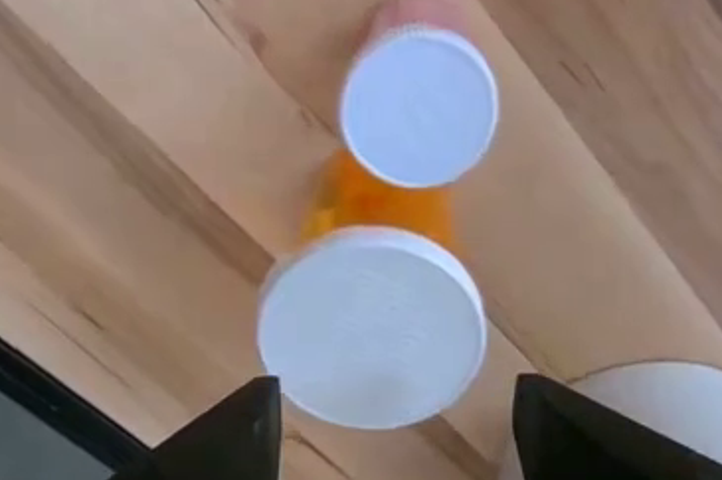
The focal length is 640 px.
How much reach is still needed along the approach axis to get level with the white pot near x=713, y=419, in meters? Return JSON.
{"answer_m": 0.07}

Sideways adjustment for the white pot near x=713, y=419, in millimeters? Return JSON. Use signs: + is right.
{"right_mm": 98}

